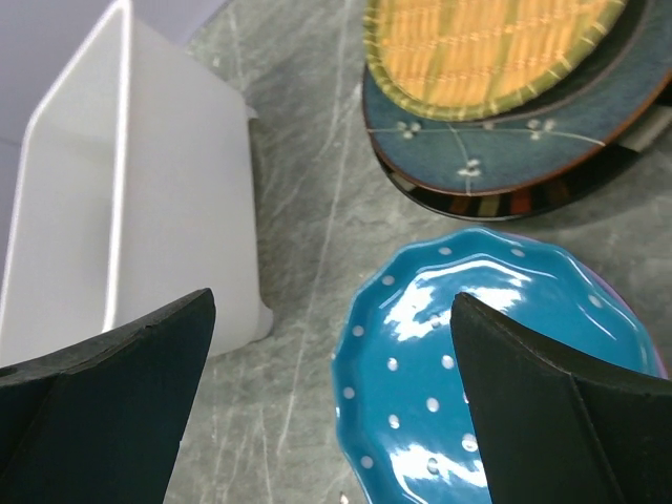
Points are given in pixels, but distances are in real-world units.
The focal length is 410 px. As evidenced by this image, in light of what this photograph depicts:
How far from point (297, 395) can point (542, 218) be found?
25.7cm

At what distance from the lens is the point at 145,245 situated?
32.0 cm

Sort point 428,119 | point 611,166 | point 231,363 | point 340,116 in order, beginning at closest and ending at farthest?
point 611,166, point 428,119, point 340,116, point 231,363

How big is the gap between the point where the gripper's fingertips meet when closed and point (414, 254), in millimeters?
140

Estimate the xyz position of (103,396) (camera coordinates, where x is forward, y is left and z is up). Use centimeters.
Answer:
(8.3, 4.9, -3.0)

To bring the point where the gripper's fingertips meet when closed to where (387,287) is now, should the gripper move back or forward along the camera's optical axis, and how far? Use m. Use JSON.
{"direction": "forward", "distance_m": 0.143}

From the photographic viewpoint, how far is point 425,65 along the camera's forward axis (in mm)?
293

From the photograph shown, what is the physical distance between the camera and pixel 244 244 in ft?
1.367

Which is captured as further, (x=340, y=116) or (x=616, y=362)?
(x=340, y=116)

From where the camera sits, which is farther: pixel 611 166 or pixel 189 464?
pixel 189 464

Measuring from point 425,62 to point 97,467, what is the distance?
0.297m

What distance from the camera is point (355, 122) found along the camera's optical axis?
15.64 inches

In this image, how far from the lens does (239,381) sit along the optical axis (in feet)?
1.421

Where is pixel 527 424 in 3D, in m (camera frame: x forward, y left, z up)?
(0.085, -0.038, -0.036)

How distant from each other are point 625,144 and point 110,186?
23.14 inches

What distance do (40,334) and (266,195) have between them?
304 millimetres

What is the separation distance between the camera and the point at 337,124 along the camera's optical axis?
1.355 feet

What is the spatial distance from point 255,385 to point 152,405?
33.1 centimetres

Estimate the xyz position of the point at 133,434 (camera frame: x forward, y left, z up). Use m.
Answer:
(0.095, 0.049, -0.043)

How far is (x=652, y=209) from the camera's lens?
0.237m

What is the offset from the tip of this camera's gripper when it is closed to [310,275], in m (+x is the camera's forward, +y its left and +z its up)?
(0.248, 0.027, -0.006)

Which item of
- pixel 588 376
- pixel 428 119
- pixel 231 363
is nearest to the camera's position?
pixel 588 376

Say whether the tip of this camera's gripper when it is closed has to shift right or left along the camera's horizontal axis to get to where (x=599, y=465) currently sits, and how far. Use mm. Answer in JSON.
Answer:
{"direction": "right", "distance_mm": 45}

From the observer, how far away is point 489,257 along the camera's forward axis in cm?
25.3

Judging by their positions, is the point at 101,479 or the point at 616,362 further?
the point at 616,362

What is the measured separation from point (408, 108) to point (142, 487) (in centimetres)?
26.3

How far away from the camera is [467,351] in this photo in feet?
0.420
